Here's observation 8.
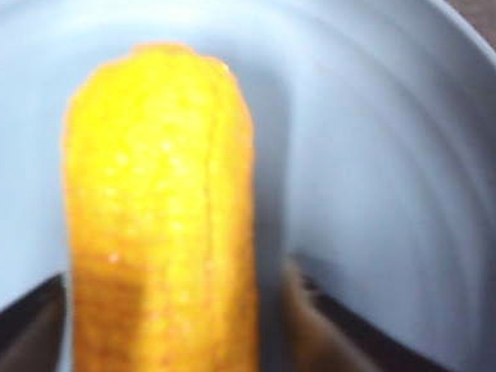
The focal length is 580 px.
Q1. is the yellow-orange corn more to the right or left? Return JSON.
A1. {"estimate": "left"}

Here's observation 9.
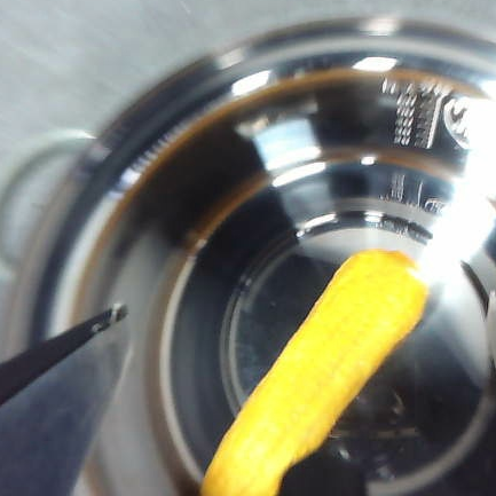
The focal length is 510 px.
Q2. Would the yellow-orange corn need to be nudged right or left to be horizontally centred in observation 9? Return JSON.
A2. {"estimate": "left"}

